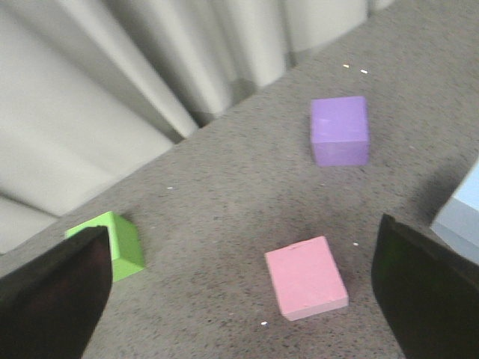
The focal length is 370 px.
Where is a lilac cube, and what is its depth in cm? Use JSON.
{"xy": [340, 134], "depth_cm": 40.5}
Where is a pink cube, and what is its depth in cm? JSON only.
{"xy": [308, 286], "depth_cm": 34.0}
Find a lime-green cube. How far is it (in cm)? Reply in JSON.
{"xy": [127, 256], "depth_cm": 42.6}
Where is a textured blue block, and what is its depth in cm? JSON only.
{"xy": [454, 224], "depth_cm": 32.8}
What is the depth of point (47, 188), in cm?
47.9
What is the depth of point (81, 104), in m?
0.41
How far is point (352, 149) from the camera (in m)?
0.41
